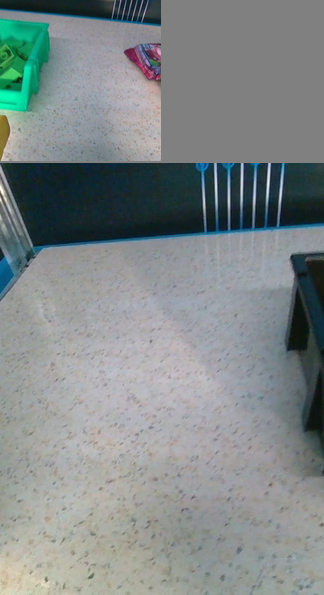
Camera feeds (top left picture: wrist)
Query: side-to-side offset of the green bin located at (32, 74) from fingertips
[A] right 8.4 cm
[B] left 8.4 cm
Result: B
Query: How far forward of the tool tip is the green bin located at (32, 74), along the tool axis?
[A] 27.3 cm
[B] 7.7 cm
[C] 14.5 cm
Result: C
